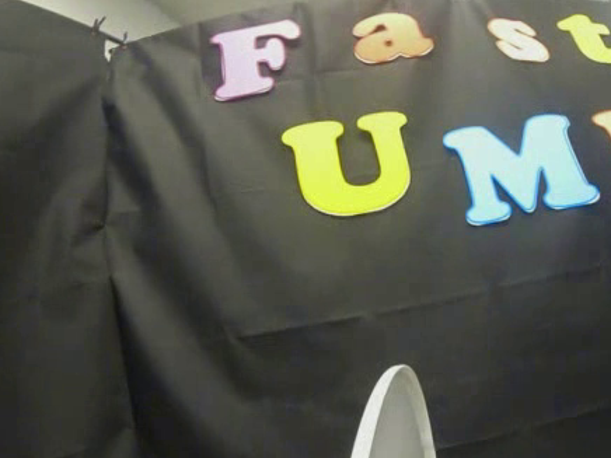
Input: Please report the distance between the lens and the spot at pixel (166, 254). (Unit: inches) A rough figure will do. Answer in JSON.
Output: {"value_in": 45}
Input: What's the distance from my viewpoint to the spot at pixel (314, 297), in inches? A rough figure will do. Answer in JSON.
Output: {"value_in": 42}
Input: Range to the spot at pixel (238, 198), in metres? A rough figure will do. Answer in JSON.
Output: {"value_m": 1.18}
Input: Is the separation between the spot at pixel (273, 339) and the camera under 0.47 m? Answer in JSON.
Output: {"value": false}
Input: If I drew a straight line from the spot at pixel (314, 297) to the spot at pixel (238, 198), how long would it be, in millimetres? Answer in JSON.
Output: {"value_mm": 355}
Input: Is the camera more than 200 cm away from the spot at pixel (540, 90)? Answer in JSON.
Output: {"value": false}
